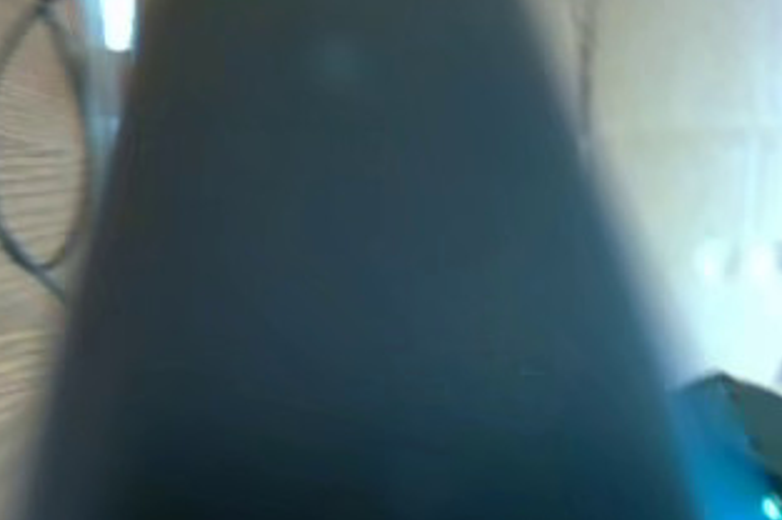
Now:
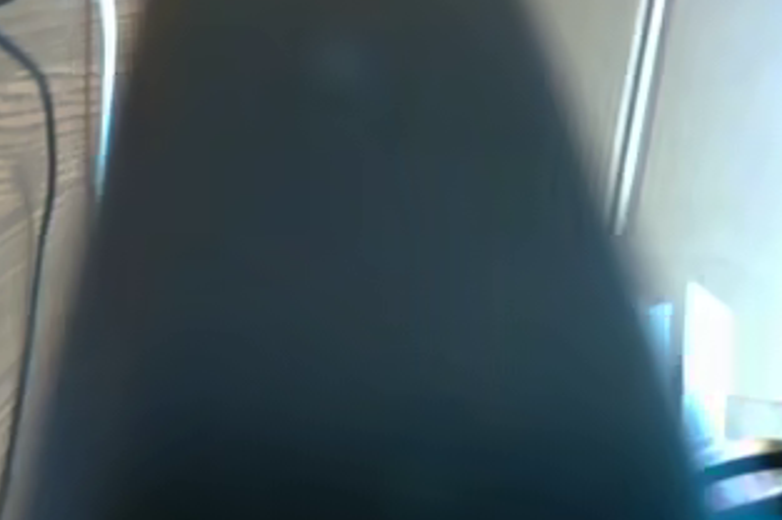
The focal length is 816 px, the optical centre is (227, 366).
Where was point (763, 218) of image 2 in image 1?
hidden
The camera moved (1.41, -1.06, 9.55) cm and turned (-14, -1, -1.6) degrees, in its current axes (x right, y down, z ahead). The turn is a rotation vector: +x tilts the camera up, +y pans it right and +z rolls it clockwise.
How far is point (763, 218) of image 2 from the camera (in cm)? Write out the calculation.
Same point in image 1: hidden, so can't triangulate
Depth ≈ 87.8 cm
